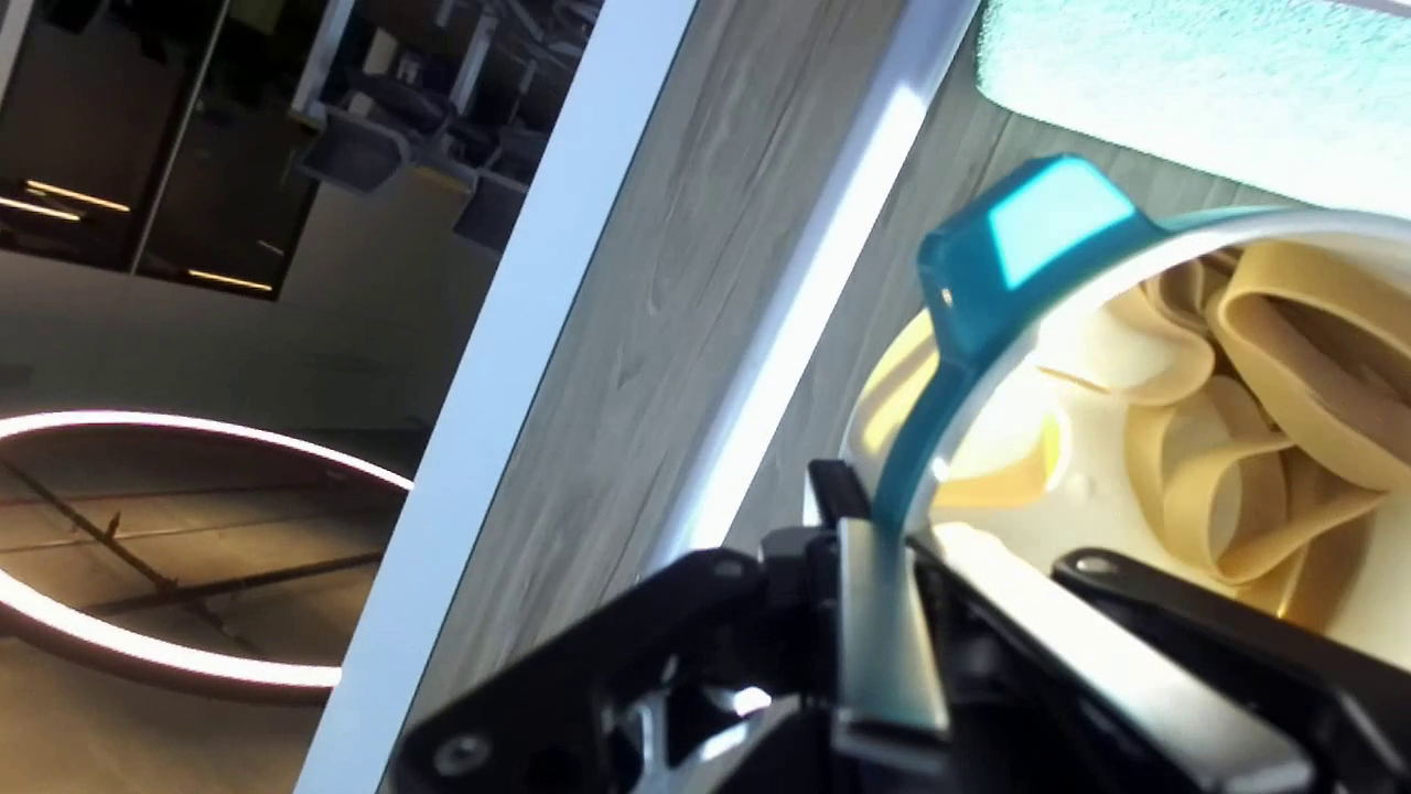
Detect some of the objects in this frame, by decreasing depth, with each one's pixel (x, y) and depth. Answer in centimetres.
gray chair: [406, 125]; 368.1 cm
ring light: [138, 655]; 263.0 cm
beige rubber band: [1194, 363]; 15.8 cm

